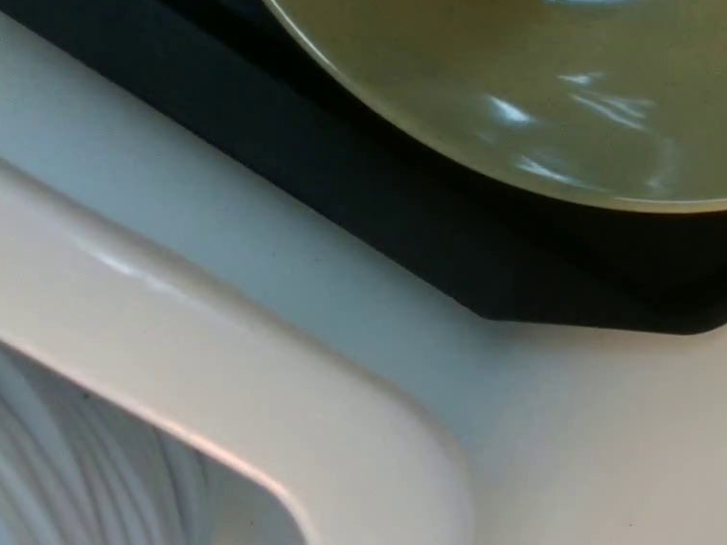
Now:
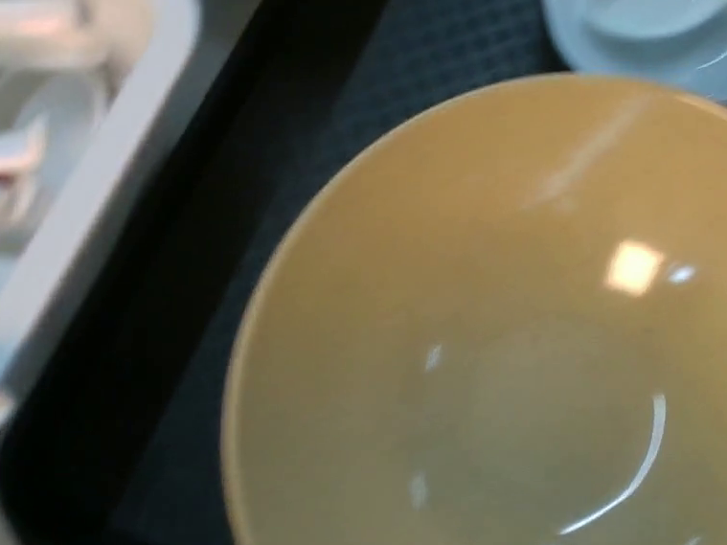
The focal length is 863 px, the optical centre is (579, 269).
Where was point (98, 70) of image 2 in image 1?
out of view
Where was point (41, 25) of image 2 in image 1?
out of view
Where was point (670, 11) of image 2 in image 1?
out of view
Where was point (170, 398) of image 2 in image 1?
out of view
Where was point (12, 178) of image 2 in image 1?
out of view
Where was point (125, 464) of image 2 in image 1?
out of view
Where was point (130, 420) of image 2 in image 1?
out of view
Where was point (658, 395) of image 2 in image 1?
out of view
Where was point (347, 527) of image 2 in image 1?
out of view
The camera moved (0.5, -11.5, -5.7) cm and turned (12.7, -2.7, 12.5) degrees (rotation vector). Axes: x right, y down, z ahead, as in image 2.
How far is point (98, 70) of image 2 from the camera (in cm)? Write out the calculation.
In image 1: out of view, so can't triangulate
Depth by eye ≈ 33.9 cm
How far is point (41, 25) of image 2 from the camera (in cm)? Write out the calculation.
In image 1: out of view, so can't triangulate
Depth by eye ≈ 32.7 cm
